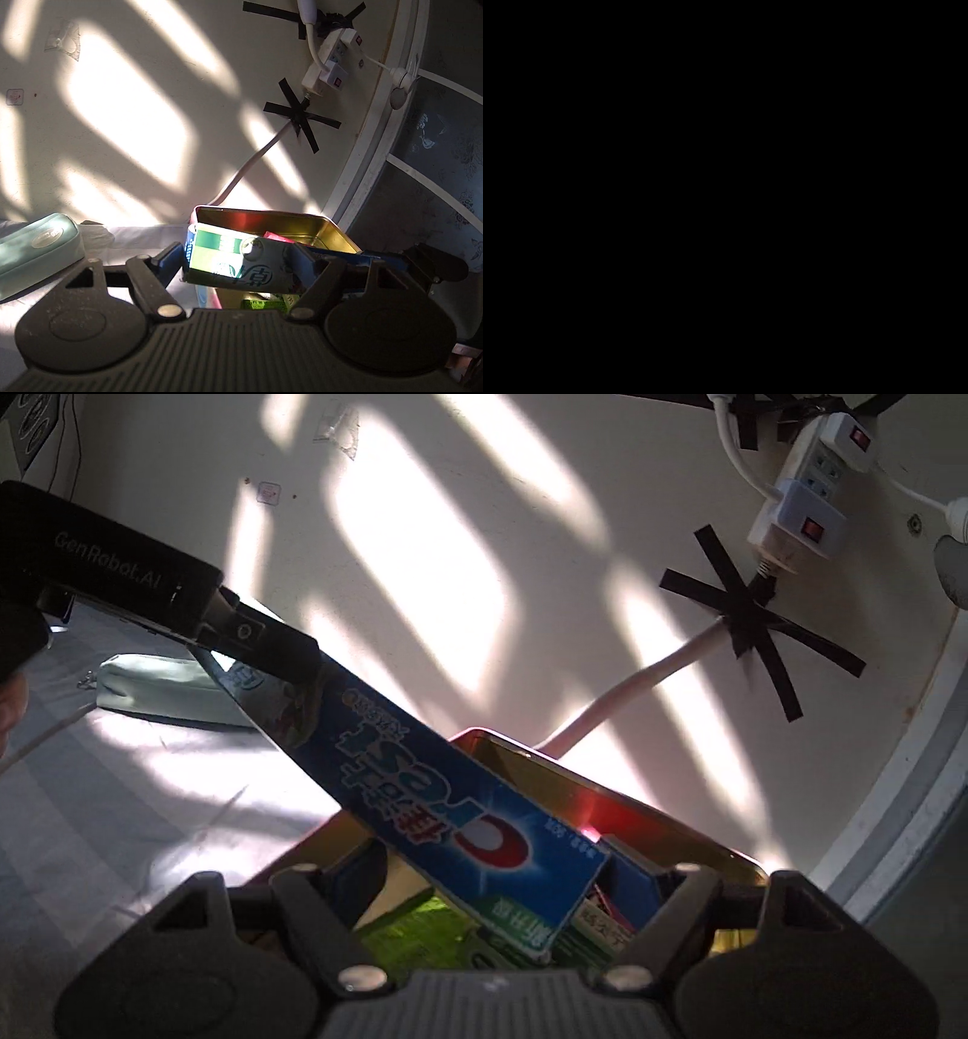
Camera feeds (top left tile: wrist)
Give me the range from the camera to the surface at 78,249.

~253 millimeters

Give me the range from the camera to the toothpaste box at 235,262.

~132 millimeters

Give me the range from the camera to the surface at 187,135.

~344 millimeters

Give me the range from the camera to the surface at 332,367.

~37 millimeters

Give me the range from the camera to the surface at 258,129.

~395 millimeters

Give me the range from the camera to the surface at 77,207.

~313 millimeters

